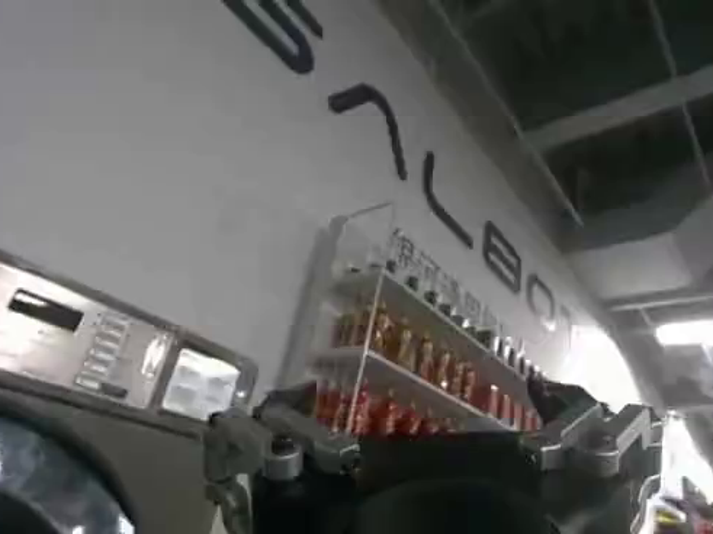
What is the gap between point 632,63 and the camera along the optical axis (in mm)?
3474

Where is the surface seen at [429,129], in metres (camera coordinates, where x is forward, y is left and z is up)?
(3.059, -0.469, 0.874)

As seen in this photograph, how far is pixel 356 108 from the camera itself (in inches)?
99.28

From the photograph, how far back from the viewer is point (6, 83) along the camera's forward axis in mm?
1366

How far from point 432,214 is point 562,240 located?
236.9cm

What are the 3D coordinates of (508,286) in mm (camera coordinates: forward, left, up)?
(3498, -1141, -147)

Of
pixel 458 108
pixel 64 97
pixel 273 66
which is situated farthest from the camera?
pixel 458 108

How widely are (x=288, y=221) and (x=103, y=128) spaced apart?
2.361ft

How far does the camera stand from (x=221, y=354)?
747mm

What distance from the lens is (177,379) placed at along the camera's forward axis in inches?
27.13

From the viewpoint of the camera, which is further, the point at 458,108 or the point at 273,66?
the point at 458,108

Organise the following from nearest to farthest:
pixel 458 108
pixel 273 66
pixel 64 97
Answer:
1. pixel 64 97
2. pixel 273 66
3. pixel 458 108

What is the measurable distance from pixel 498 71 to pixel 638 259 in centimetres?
216.2

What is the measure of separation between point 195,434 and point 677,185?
15.651 feet

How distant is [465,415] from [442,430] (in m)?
0.141

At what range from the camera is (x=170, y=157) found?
5.503 feet

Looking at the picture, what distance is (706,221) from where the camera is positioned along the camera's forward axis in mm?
4049

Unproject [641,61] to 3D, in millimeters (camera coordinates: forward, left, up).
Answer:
(3422, -2137, 1544)

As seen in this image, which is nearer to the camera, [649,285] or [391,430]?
[391,430]

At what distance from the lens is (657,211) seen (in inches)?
161.99

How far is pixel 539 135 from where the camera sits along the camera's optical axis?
3.947m

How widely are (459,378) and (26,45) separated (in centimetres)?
196.8

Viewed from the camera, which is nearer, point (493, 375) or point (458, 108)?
point (493, 375)
